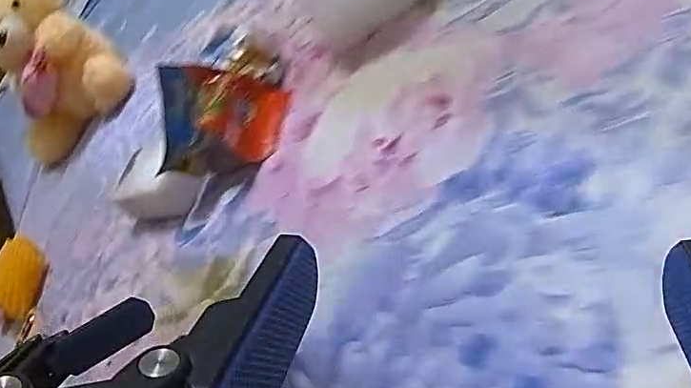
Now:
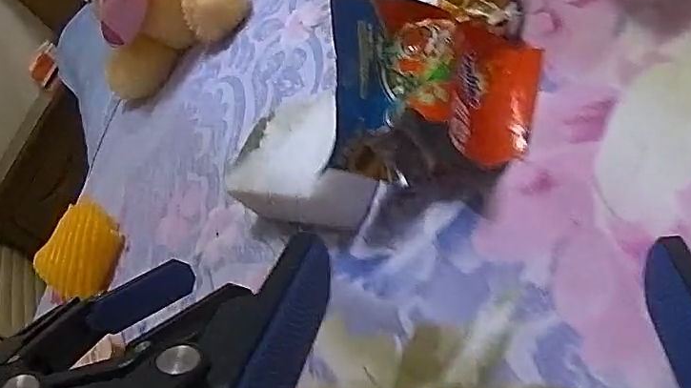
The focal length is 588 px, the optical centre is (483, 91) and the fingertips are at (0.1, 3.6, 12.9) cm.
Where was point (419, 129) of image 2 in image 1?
[218, 145]
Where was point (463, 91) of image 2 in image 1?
[236, 118]
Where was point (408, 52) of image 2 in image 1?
[204, 98]
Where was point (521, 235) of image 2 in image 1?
[266, 197]
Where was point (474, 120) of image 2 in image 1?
[244, 134]
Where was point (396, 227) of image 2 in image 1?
[210, 206]
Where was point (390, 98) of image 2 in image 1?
[195, 126]
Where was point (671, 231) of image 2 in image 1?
[333, 180]
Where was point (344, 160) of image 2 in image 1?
[172, 165]
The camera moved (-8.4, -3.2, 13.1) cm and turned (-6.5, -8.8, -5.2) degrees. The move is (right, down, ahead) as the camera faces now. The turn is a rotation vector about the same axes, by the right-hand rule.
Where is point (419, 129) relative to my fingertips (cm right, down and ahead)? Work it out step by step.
Same point in image 1: (218, 145)
Lens distortion: too large to triangulate
Depth by eye ≈ 19.6 cm
Right of the camera = (x - centre x) × depth / focal length = (419 - 483) × 19.6 / 588 = -2.1 cm
Down from the camera = (y - centre y) × depth / focal length = (129 - 91) × 19.6 / 588 = 1.3 cm
From the fingertips = (right, down, depth) - fingertips = (-2.1, 1.3, 19.6) - (0.1, 3.6, 12.9) = (-2.2, -2.3, 6.7) cm
Between the fingers? no
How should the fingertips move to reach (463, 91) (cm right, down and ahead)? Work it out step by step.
Same point in image 1: (236, 118)
Lens distortion: too large to triangulate
Depth by eye ≈ 20.3 cm
Right of the camera = (x - centre x) × depth / focal length = (463 - 483) × 20.3 / 588 = -0.7 cm
Down from the camera = (y - centre y) × depth / focal length = (91 - 91) × 20.3 / 588 = 0.0 cm
From the fingertips = (right, down, depth) - fingertips = (-0.7, 0.0, 20.3) - (0.1, 3.6, 12.9) = (-0.8, -3.6, 7.4) cm
Between the fingers? no
